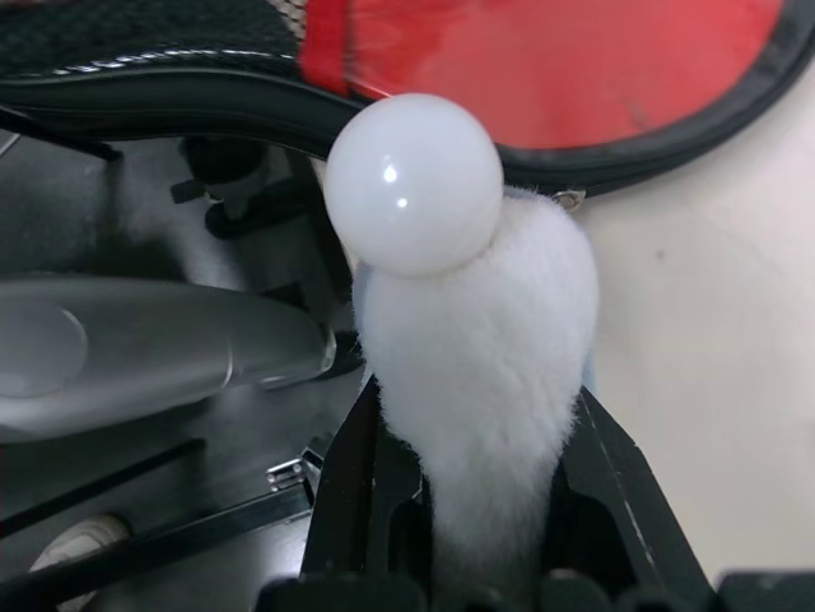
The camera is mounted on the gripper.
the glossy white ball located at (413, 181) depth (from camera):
5.8 centimeters
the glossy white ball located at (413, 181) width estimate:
2.2 centimeters
